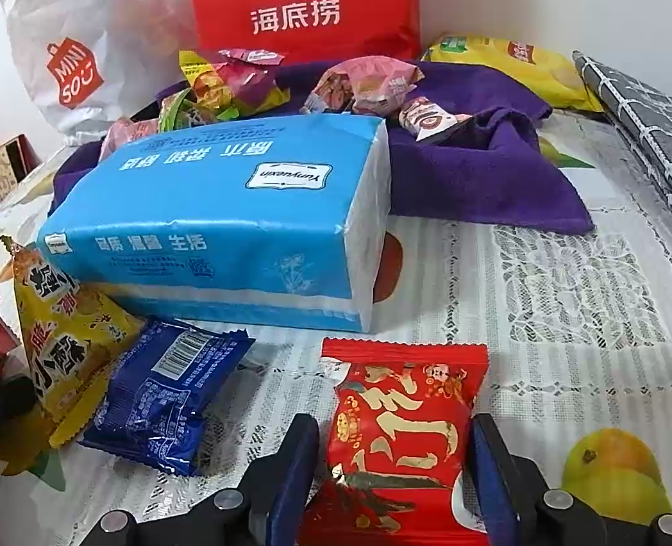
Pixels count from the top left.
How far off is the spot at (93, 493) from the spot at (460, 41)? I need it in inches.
17.6 in
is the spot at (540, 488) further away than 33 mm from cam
yes
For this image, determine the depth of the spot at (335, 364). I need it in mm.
123 mm
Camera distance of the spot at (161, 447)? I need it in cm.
11.2 cm
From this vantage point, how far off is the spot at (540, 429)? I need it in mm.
112 mm
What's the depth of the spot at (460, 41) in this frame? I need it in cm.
34.4 cm
